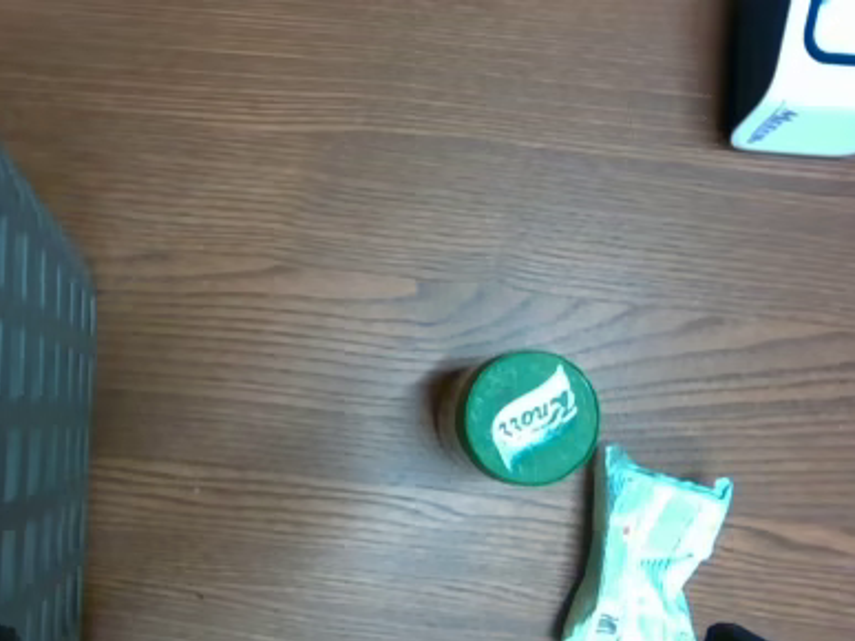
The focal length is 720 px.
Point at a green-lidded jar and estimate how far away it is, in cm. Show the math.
Position in the image: (518, 418)
Opposite edges: (470, 459), (582, 376)
Size in pixels = √((582 - 470)² + (459 - 376)²) = 139 px
Actual size ≈ 6.5 cm
Distance from the camera = focal length · actual size / size in pixels = 720 · 6.5 / 139 = 33.7 cm
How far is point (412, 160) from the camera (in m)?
0.430
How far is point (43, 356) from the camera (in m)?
0.290
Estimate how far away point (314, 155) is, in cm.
42.9
